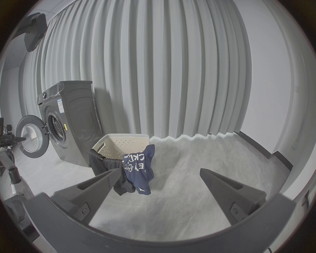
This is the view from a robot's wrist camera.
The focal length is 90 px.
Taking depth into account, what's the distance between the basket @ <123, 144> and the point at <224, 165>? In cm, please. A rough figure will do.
Roughly 101 centimeters.
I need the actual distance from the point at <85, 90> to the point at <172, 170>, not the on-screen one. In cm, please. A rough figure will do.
Roughly 112 centimeters.
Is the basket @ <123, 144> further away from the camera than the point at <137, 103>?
No.
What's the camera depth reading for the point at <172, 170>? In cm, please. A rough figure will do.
Roughly 73 centimeters.
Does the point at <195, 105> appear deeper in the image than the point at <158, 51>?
Yes.
